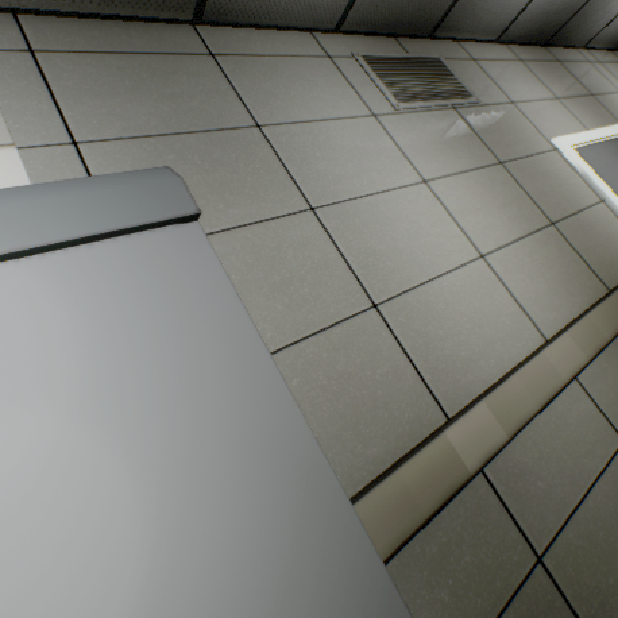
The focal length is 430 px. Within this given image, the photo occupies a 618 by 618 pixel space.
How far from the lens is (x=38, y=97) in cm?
143

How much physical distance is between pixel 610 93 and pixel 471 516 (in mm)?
5020

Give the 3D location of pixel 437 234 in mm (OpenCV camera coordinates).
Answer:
(616, -376, 2148)

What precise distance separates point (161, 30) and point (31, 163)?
1.06 meters

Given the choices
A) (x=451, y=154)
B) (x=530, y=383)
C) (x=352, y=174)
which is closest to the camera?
(x=530, y=383)

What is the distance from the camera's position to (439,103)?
9.18 feet

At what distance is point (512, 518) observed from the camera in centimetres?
160

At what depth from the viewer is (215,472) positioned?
1111 mm

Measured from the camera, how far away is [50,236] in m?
1.11

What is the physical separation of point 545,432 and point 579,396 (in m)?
0.34

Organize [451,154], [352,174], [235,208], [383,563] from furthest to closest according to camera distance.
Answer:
[451,154], [352,174], [235,208], [383,563]

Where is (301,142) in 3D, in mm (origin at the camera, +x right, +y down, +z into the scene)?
(-41, -800, 1996)

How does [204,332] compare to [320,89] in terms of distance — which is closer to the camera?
[204,332]

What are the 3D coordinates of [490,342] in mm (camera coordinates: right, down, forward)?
(767, 129, 1962)

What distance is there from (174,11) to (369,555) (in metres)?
2.31

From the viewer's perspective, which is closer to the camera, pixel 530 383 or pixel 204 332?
pixel 204 332

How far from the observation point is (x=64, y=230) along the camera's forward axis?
1.13 m

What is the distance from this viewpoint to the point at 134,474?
1.02 m

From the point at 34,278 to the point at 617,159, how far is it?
4330 mm

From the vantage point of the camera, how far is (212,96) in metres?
1.86

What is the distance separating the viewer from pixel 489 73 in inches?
136

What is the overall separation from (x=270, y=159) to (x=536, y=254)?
5.16 feet
